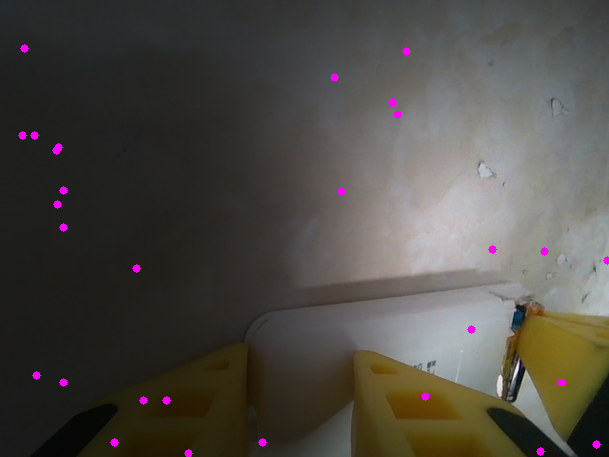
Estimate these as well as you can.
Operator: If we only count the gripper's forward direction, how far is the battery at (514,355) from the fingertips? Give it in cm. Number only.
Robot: 3.7
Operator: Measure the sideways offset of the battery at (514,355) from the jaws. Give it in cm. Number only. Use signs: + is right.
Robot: +8.1
